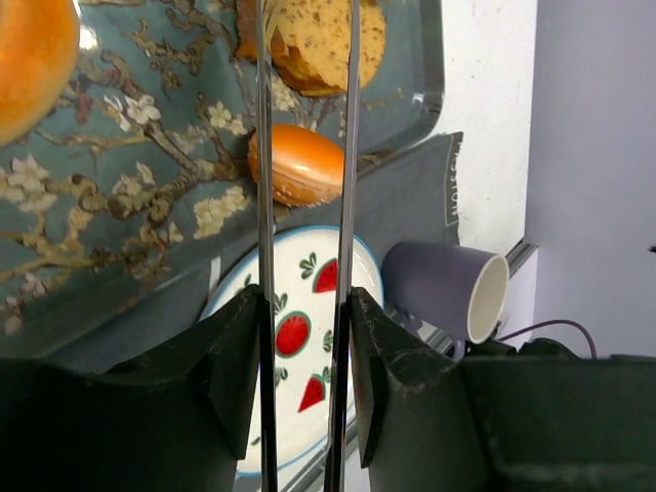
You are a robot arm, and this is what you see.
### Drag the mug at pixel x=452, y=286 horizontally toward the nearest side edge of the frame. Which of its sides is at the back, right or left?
left

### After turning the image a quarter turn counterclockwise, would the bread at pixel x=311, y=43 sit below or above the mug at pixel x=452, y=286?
below

